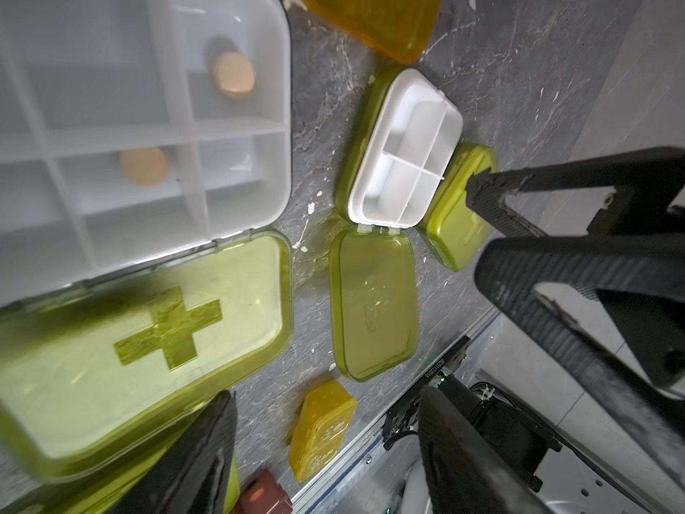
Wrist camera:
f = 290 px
Q1. Check whether the end effector's approach axis comes within 2 inches of the yellow-green lid at x=78, y=373. (Y/N)
A1. N

Q2. Give me the fingertip distance to the white four-cell tray at x=52, y=84. Measure in inches. Roughly is fine. Don't use digits.
A2. Four inches

Q3. What's the z-distance of the yellow-green lid at x=78, y=373 from the camera, in inches? Roughly is fine. Don't use digits.
A3. Four inches

